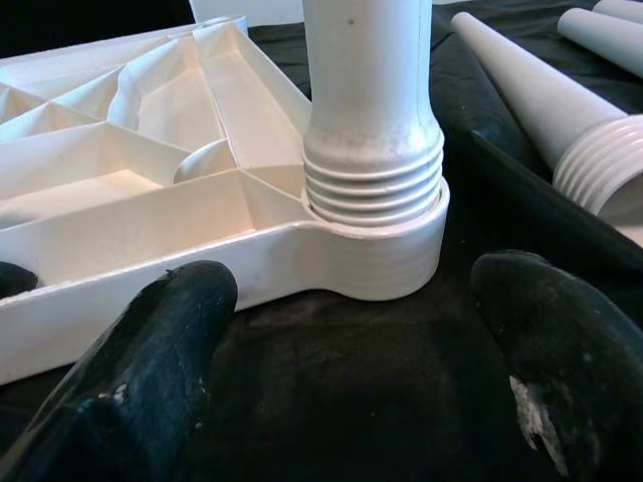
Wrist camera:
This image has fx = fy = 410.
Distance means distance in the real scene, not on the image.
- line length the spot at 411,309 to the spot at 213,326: 90 mm
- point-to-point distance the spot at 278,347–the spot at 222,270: 59 mm
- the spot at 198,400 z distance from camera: 72 mm
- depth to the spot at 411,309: 151 mm
